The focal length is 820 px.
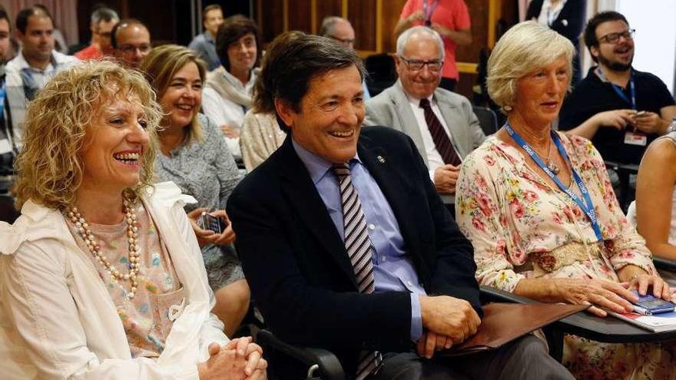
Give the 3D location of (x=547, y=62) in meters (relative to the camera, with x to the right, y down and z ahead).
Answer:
(0.65, -0.39, 2.53)

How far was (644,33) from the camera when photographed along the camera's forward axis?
239 inches

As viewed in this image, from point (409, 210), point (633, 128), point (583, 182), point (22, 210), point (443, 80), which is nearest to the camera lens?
point (22, 210)

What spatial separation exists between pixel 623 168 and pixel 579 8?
7.40 ft

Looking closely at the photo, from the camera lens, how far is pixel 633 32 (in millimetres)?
4398

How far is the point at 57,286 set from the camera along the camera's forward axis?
1.73 metres

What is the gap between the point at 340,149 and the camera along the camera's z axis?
2.07m

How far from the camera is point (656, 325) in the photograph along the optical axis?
6.49ft

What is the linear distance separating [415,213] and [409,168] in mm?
136

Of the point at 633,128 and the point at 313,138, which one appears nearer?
the point at 313,138

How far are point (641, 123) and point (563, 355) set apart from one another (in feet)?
6.88

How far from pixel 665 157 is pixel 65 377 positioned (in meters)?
1.92

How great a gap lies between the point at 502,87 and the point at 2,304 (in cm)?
160

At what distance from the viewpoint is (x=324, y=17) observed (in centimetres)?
987

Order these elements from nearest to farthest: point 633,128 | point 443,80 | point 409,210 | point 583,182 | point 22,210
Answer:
point 22,210, point 409,210, point 583,182, point 633,128, point 443,80

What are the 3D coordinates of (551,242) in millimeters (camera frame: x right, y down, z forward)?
(633, 155, 2426)

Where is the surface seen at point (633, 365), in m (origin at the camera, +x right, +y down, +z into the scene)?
(0.85, 0.51, 2.37)

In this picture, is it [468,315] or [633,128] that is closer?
[468,315]

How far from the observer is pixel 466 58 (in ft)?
25.6

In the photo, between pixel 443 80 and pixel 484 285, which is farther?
pixel 443 80

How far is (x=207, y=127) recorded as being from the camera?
3277 mm

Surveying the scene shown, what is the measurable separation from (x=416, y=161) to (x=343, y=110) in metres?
0.32

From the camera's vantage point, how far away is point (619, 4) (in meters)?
6.20
